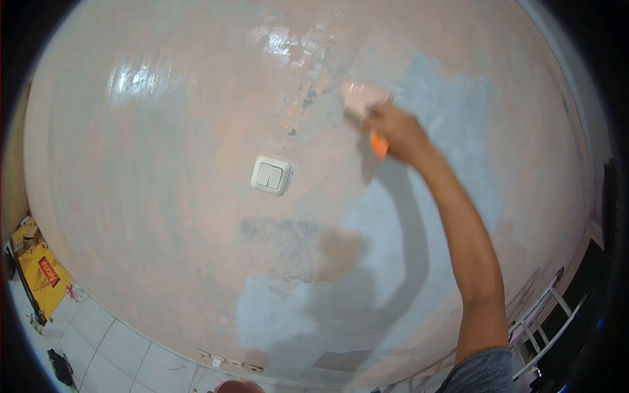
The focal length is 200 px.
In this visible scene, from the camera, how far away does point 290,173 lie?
0.45m

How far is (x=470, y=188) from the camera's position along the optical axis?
45.9 centimetres

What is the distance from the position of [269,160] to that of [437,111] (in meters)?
0.43

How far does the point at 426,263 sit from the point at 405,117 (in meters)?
0.50

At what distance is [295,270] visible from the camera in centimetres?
56.6

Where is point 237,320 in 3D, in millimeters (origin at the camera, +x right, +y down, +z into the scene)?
(-288, 446, 685)

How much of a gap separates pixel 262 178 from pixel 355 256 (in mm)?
325

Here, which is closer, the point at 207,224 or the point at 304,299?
the point at 207,224

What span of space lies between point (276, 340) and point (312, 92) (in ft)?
2.98

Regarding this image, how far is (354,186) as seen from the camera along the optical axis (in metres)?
0.46

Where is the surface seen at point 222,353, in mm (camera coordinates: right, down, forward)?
(-474, 793, 823)

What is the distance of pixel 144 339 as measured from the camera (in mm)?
858

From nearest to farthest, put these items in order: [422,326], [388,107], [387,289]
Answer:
[388,107] < [387,289] < [422,326]

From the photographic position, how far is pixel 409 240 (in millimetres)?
527

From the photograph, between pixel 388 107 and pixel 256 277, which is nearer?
pixel 388 107

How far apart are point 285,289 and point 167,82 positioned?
2.268ft

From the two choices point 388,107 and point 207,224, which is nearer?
point 388,107

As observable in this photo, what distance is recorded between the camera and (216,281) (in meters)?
0.60

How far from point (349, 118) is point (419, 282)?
0.58 m

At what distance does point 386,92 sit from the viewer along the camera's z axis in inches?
14.55

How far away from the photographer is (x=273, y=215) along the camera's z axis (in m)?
0.50

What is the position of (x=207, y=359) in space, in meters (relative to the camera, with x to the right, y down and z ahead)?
(-0.626, 0.931, 0.865)

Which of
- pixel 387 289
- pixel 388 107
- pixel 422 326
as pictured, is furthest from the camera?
pixel 422 326
